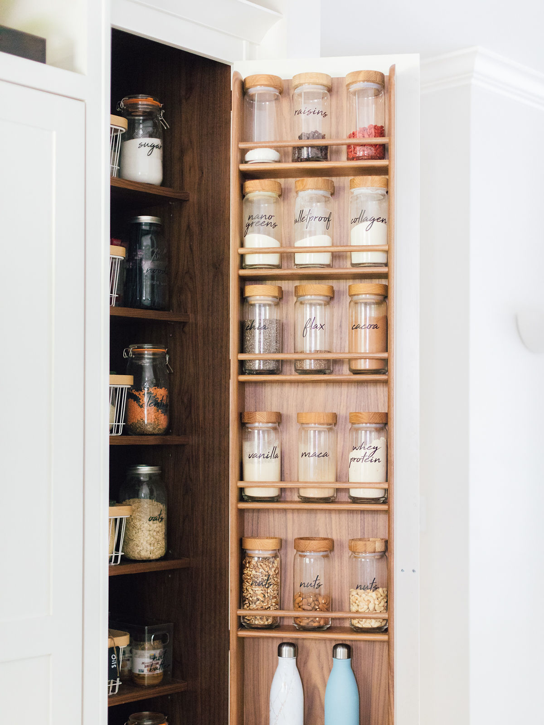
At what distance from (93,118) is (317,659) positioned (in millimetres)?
1319

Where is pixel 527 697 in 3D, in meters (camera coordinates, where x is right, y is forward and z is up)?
(0.99, 3.07, -1.30)

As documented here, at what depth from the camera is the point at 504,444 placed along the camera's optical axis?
3.02m

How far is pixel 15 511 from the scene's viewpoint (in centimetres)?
149

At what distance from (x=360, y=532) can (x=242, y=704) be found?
488mm

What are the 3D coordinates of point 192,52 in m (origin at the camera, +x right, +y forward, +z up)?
(-0.20, 1.96, 0.77)

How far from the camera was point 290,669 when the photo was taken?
1798 mm

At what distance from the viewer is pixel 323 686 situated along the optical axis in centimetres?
187

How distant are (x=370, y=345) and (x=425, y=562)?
4.94ft

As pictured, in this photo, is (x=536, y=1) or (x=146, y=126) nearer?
(x=146, y=126)

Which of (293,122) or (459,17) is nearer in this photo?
(293,122)

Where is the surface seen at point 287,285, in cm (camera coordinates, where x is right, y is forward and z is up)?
(4, 194, 19)

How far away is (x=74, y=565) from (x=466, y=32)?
86.2 inches

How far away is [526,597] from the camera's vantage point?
10.2 ft

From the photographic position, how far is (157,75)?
7.36 ft

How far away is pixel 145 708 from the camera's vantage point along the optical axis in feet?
7.16

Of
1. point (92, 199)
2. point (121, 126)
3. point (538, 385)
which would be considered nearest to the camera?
point (92, 199)

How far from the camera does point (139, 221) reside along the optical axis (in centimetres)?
209

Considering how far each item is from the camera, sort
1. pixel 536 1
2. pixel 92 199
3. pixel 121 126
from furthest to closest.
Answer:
pixel 536 1 → pixel 121 126 → pixel 92 199

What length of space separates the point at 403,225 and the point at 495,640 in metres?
1.84

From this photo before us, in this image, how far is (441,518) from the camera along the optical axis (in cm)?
299

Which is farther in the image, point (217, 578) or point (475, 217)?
point (475, 217)

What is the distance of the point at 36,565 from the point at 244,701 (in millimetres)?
670
